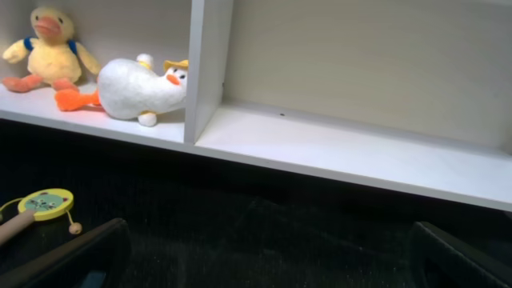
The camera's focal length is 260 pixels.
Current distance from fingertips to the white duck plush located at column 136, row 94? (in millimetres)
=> approx 274 mm
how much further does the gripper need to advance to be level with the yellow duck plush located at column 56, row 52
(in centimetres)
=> 32.0 cm along the approach axis.
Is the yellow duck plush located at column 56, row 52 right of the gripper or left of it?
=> The answer is left.
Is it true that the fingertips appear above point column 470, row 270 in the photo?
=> Yes.
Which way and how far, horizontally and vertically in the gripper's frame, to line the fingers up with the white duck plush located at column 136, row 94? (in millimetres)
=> It's 147 mm left and 20 mm down in the gripper's frame.
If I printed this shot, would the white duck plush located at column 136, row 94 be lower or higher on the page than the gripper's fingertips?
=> In the shot, the white duck plush located at column 136, row 94 appears higher than the gripper's fingertips.
